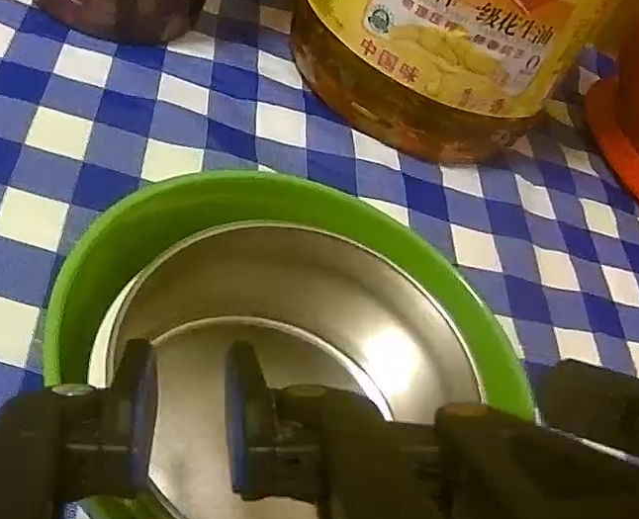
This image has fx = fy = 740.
At which pixel can you see a steel bowl, and how far away, in cm?
Answer:
(x=317, y=324), 24 centimetres
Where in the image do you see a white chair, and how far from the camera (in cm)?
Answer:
White chair not visible
How far from the camera would you say the green bowl at pixel (x=277, y=191) is in cm?
Answer:
24
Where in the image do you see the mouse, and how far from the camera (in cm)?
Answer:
Mouse not visible
